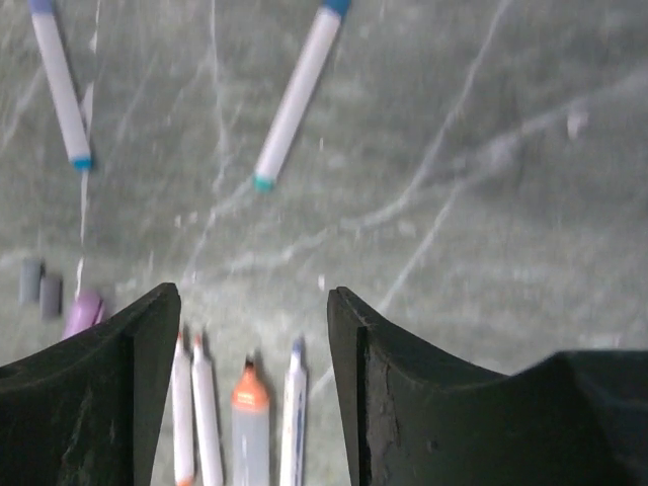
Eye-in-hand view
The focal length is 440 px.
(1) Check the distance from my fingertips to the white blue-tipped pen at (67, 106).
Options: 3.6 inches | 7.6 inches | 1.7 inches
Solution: 7.6 inches
